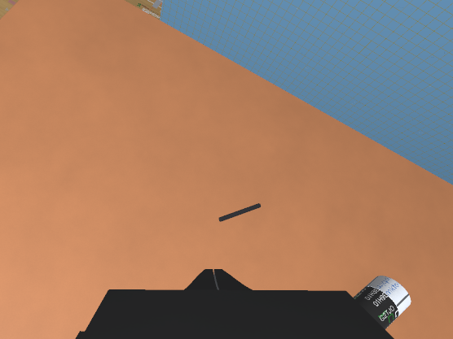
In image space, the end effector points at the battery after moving down.
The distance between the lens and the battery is 0.264 meters.
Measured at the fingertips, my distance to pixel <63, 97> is 0.221 meters.
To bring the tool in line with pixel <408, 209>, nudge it right.
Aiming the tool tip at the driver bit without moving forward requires 0.032 meters right and 0.003 meters up.
